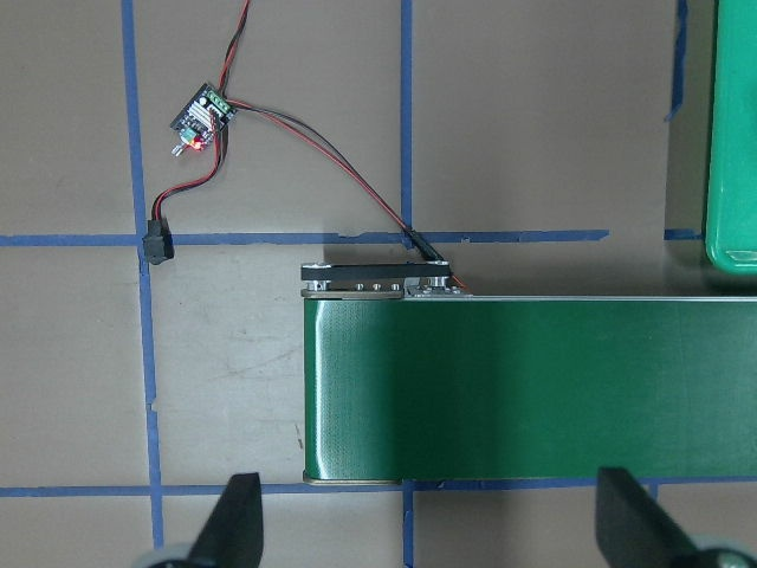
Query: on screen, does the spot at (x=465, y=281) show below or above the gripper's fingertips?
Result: above
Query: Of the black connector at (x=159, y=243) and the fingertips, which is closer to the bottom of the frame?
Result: the fingertips
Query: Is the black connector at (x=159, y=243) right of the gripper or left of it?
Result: left
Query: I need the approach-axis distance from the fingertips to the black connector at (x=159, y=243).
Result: 325 mm
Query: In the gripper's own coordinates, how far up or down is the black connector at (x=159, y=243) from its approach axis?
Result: 59 mm up
